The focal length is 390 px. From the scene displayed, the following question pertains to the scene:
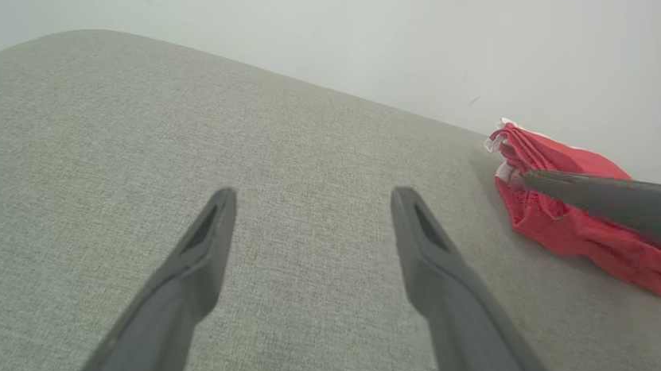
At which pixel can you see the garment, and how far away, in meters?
[595, 235], 0.287 meters

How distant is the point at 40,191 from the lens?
0.226 meters

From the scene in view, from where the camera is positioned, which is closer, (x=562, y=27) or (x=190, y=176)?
(x=190, y=176)

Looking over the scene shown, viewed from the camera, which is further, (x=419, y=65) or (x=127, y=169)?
(x=419, y=65)

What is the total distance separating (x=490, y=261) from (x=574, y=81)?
52.7 centimetres

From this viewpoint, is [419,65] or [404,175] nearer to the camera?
[404,175]

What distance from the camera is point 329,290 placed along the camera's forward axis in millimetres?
231

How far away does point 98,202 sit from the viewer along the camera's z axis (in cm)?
23.2

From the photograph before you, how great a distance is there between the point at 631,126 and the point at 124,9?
35.66 inches

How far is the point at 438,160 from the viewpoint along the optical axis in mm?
393

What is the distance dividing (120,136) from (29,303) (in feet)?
0.473

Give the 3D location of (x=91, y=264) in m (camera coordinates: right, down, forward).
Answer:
(-0.131, 0.044, 0.201)

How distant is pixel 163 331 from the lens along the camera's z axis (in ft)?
0.215

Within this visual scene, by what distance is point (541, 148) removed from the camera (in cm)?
33.2

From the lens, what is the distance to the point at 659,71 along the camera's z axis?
0.643 metres

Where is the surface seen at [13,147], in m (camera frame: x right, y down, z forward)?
(-0.219, -0.027, 0.247)

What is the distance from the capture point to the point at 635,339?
272 millimetres

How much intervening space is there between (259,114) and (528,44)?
1.629ft
